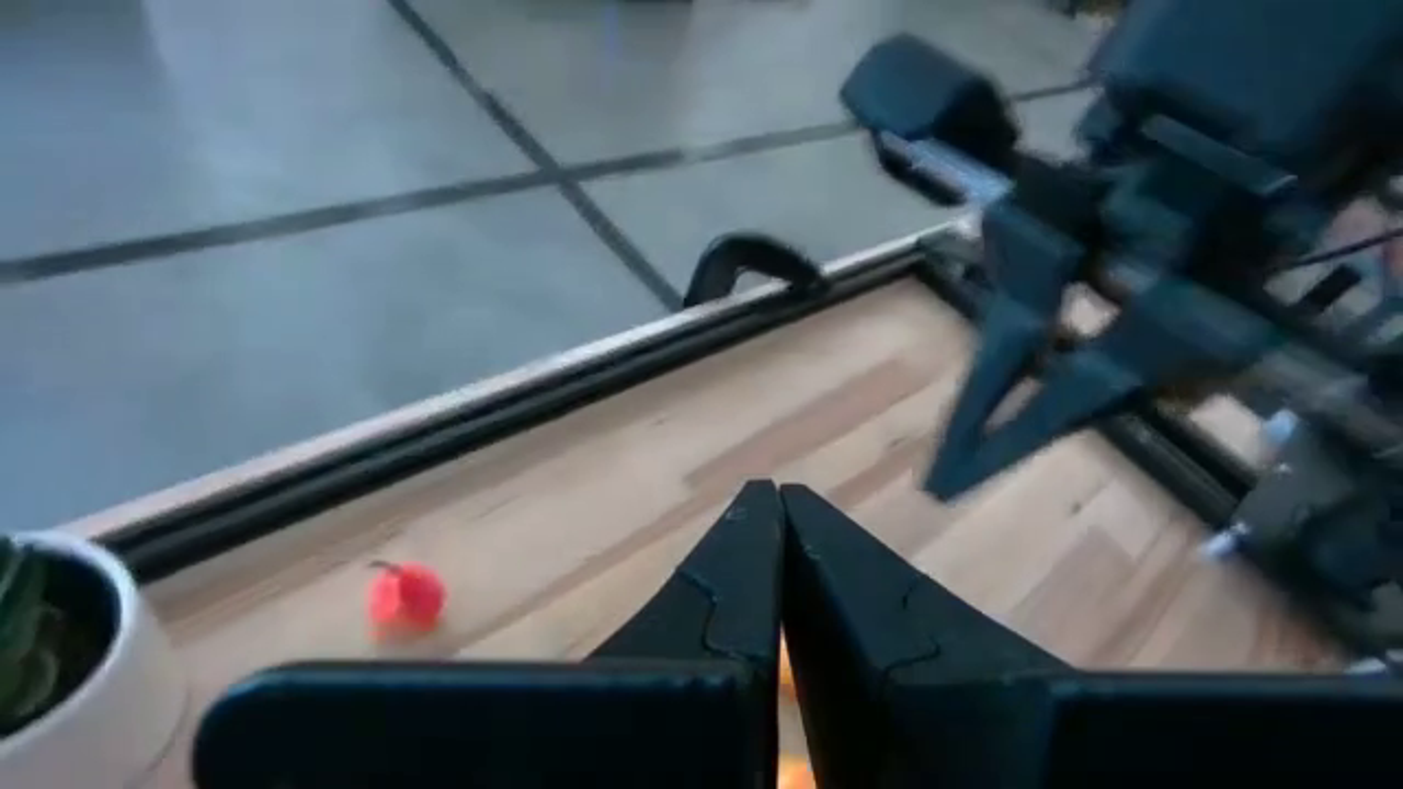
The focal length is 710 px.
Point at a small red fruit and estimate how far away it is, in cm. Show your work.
Position in the image: (404, 592)
Endpoints: (367, 602), (446, 602)
Span in the image = 446 - 367 = 79 px
Real span ≈ 3.2 cm
Distance from the camera = focal length * real span / span in the image = 710 * 3.2 / 79 = 28.8 cm
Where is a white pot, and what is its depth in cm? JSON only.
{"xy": [64, 671], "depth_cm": 22.1}
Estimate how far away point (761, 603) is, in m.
0.068
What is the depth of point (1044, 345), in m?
0.191
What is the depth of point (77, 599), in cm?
23.5
